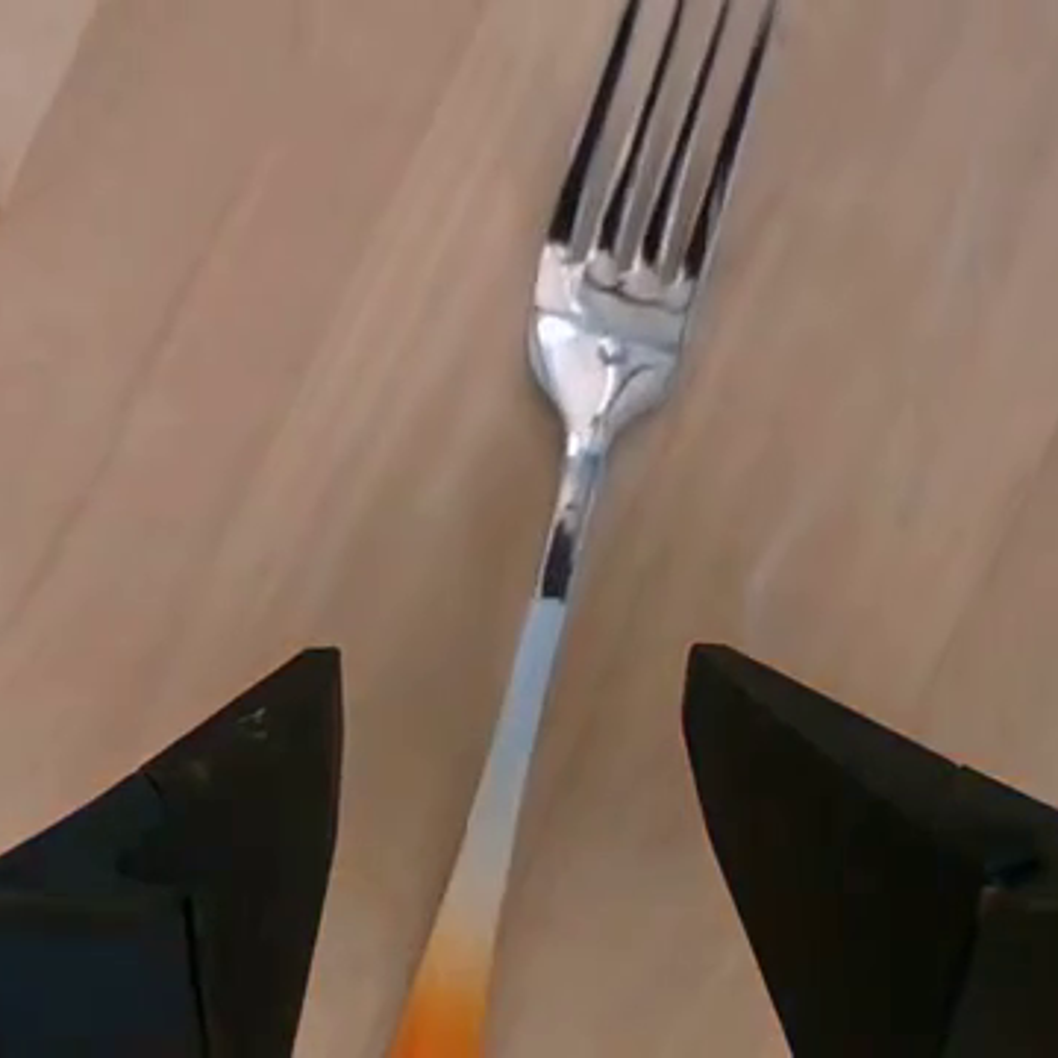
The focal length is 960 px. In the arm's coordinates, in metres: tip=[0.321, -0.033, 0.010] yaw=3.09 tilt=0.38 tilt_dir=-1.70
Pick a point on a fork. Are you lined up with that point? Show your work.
Fork: pixel (574, 471)
Spot straight below the gripper: (507, 694)
Offset right in the image ≈ 0.009 m
Offset up in the image ≈ 0.028 m
Image right, in the arm's axes = (cos(yaw), sin(yaw)) = (cos(3.09), sin(3.09)) = (-0.999, 0.052)
Image up, in the arm's axes = (-sin(yaw), cos(yaw)) = (-0.052, -0.999)
Move = offset right · image right + offset up · image up = 0.009 · (-0.999, 0.052) + 0.028 · (-0.052, -0.999) = (-0.010, -0.028) m
New position = tip + move = (0.321, -0.033) + (-0.010, -0.028) = (0.311, -0.061) m
Distance to move = √((-0.010)² + (-0.028)²) = 0.030 m
Lined up (within 0.02 m)? 0.030 ≥ 0.02, so no
